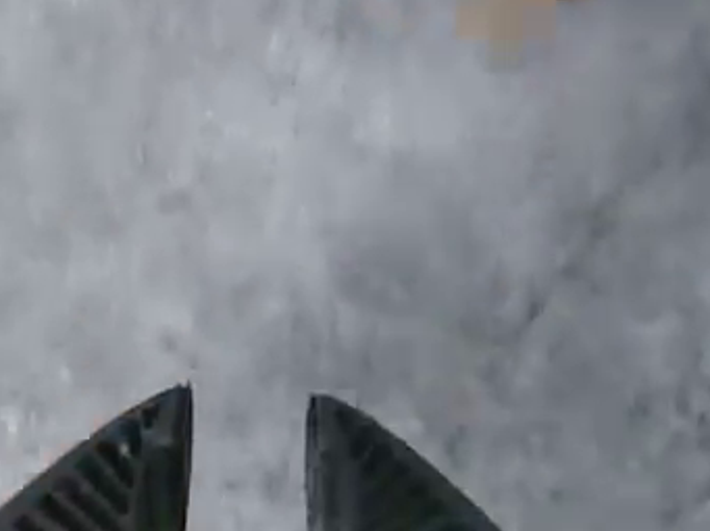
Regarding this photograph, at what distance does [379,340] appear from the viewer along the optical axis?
0.599ft

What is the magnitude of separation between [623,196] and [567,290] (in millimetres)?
22

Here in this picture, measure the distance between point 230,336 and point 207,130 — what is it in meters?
0.040

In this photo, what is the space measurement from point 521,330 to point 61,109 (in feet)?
0.324

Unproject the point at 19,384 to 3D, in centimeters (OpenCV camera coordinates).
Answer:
(-6.3, 2.2, 17.4)

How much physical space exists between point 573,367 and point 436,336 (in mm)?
28

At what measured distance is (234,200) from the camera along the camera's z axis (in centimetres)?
18.0

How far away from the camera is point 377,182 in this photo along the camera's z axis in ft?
0.602

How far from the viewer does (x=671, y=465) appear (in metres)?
0.189

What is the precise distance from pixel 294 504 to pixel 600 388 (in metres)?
0.064

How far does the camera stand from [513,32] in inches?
7.38

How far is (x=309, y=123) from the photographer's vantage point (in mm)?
182

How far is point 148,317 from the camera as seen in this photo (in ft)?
0.582

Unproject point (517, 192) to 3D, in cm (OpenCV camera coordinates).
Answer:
(3.2, -1.4, 18.7)

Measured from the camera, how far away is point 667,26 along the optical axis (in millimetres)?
191

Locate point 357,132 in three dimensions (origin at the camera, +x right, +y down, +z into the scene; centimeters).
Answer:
(0.0, -2.6, 18.3)

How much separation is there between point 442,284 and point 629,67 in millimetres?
57

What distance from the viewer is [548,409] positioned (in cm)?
18.6
